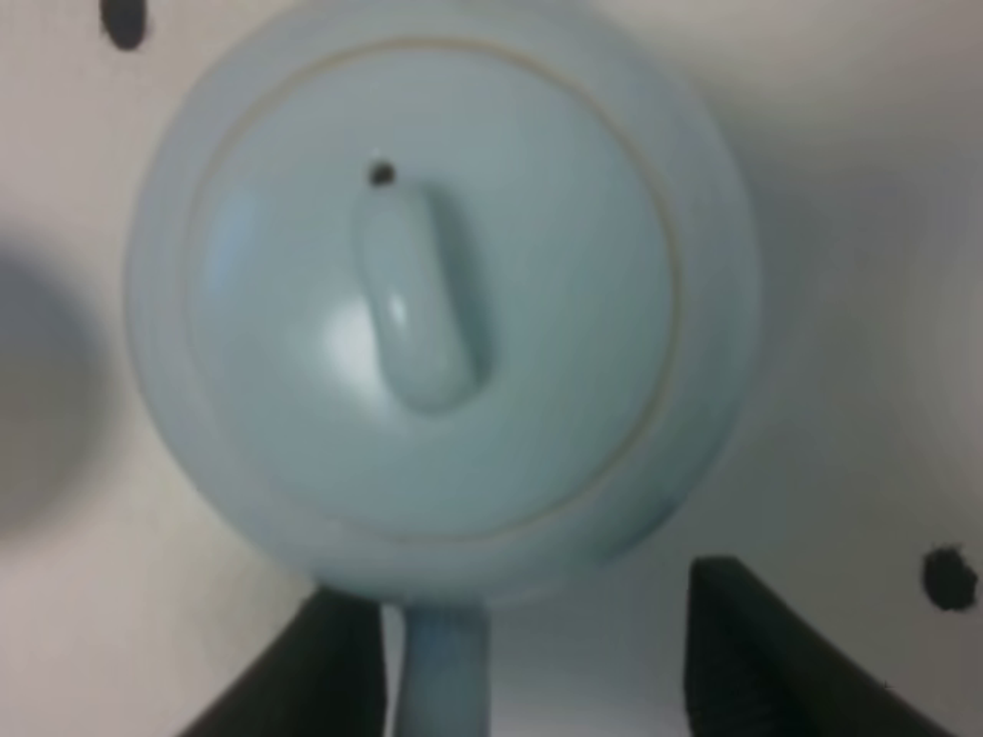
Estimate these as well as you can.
Input: How far do I need to slide sideways to line up with the teapot at (446,294)? Use cm.
Output: 0.9 centimeters left
Input: What's the camera depth reading for the teapot at (446,294)? Use cm.
Output: Approximately 8.3 centimeters
Input: Please tell me the depth of the loop handle at (443,676) as seen from the camera. Use cm.
Output: Approximately 10.4 centimeters
Input: Q: lateral offset of the loop handle at (443,676) from the end effector's fingertips. Use cm.
Output: 1.0 centimeters left
